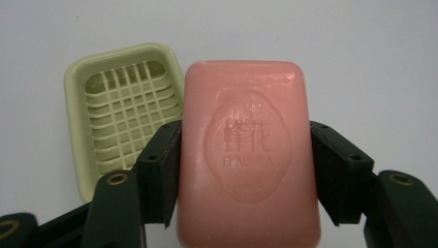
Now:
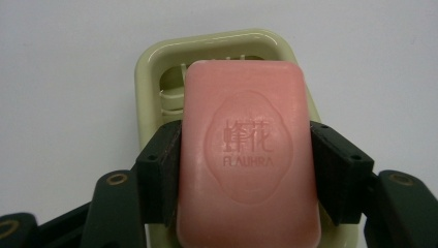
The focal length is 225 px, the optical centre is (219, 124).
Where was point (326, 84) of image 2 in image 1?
hidden
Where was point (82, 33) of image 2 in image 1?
[27, 60]
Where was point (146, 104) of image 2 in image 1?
[72, 100]
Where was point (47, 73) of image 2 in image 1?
out of view
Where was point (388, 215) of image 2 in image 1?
on the gripper
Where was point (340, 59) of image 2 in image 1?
[227, 58]
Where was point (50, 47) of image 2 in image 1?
[1, 72]
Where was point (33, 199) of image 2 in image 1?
out of view
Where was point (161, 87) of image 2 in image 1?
[88, 90]
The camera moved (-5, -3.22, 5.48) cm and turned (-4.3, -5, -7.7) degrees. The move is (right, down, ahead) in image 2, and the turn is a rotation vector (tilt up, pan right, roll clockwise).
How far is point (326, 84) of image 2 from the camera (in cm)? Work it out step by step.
In image 1: hidden, so can't triangulate
Depth ≈ 15.2 cm
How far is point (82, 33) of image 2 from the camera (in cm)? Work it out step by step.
In image 1: (27, 60)
Lens distortion: small
Without the rotation = (27, 60) rotated by (4.3, 5, 7.7) degrees = (65, 23)
Disparity in x = 65 - 82 = -17 px
Pixels from centre = 65 - 219 = -154 px
Depth = (focal length · move right - pixels from centre · move ahead) / disparity = (225 · (-5) - (-154) · 5.48) / (-17) = (-1125 - (-843.92)) / (-17) = -281.08 / (-17) = 16.5 cm
